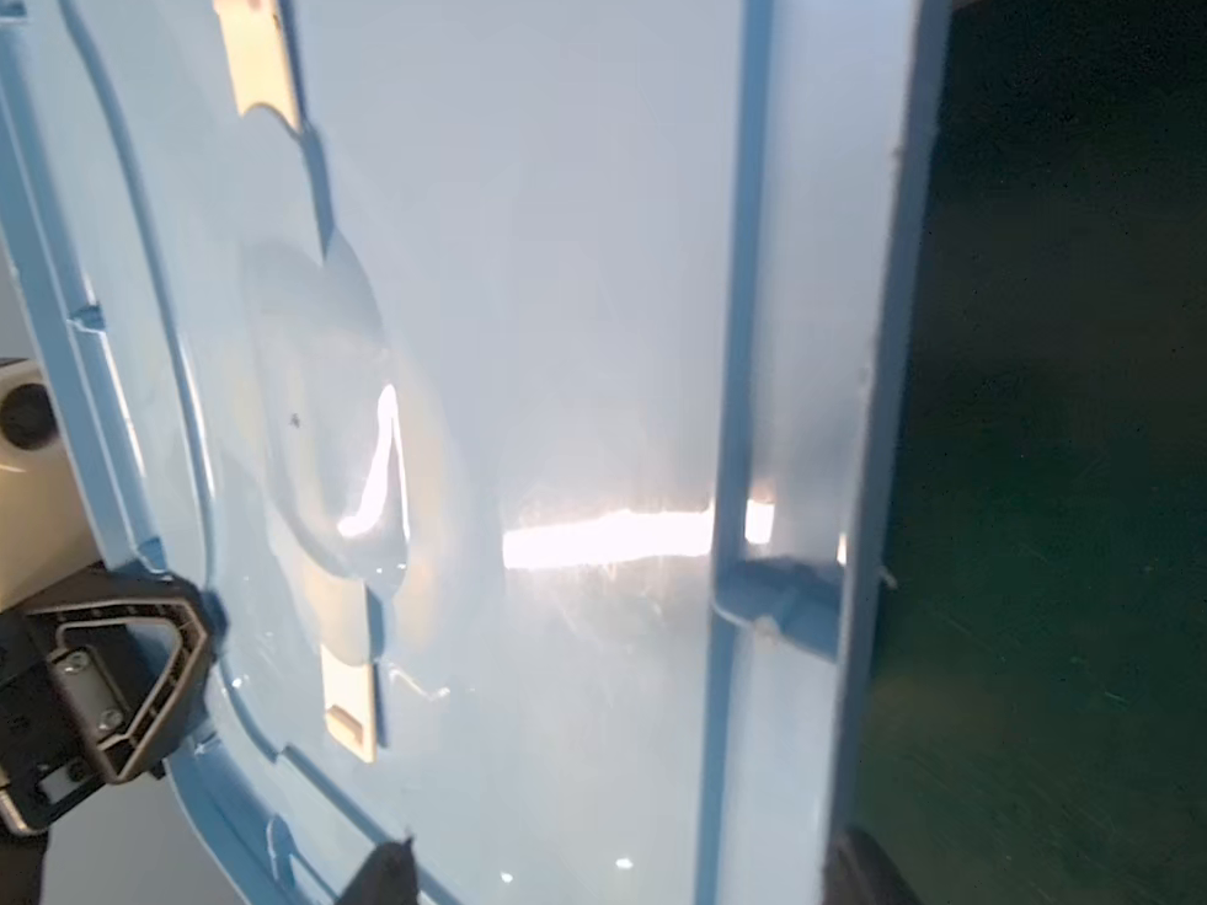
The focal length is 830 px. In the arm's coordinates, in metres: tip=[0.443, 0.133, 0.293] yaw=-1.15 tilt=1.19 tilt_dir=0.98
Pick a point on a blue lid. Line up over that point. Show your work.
Blue lid: pixel (430, 341)
Spot straight below the gripper: (789, 871)
Offset right in the picture ≈ -0.025 m
Offset up in the picture ≈ 0.072 m
Picture right, in the arm's axes = (cos(yaw), sin(yaw)) = (cos(-1.15), sin(-1.15)) = (0.408, -0.913)
Picture up, in the arm's axes = (-sin(yaw), cos(yaw)) = (0.913, 0.408)
Move = offset right · picture right + offset up · picture up = -0.025 · (0.408, -0.913) + 0.072 · (0.913, 0.408) = (0.056, 0.052) m
New position = tip + move = (0.443, 0.133) + (0.056, 0.052) = (0.499, 0.185) m
Distance to move = √(0.056² + 0.052²) = 0.076 m
Lined up already (within 0.02 m)? 0.076 ≥ 0.02, so no
